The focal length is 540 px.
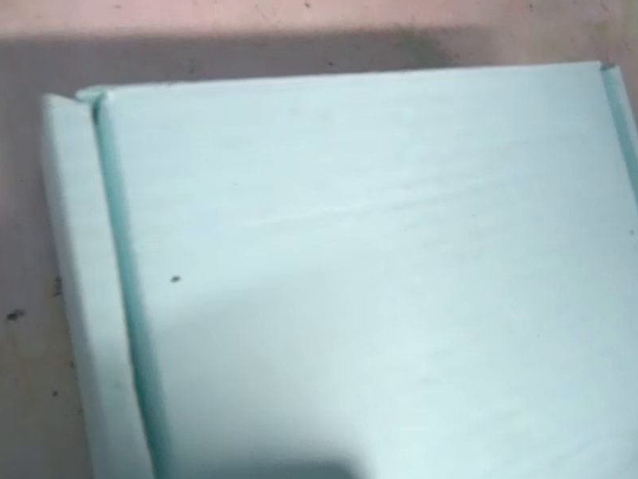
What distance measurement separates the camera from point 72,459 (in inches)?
4.36

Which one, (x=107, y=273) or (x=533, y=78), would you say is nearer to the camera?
(x=107, y=273)

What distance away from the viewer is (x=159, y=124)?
90 millimetres

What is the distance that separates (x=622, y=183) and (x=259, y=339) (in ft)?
0.397

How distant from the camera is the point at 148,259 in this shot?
0.086 m

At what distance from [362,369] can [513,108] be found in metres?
0.078

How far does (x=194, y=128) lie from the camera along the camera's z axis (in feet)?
0.308

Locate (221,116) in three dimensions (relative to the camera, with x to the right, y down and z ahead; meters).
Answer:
(-0.019, -0.021, 0.097)

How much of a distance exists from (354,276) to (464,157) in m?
0.043

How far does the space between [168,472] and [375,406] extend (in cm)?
4.1

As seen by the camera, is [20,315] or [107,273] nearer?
[107,273]

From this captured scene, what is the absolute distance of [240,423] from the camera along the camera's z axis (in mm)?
90

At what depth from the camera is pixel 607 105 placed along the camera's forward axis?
16.7 centimetres

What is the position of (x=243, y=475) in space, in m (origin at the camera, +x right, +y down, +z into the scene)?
(-0.013, 0.036, 0.089)

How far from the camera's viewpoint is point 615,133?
0.550 feet

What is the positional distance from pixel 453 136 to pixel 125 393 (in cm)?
8.9

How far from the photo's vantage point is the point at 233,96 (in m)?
0.099

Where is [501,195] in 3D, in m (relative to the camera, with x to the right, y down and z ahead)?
(0.041, -0.010, 0.137)

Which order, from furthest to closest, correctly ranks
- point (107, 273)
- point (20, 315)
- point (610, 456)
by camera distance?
point (610, 456) > point (20, 315) > point (107, 273)

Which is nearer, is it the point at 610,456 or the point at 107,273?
the point at 107,273

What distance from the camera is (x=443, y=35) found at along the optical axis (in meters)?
0.196

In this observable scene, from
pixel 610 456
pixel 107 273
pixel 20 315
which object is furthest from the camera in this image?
pixel 610 456
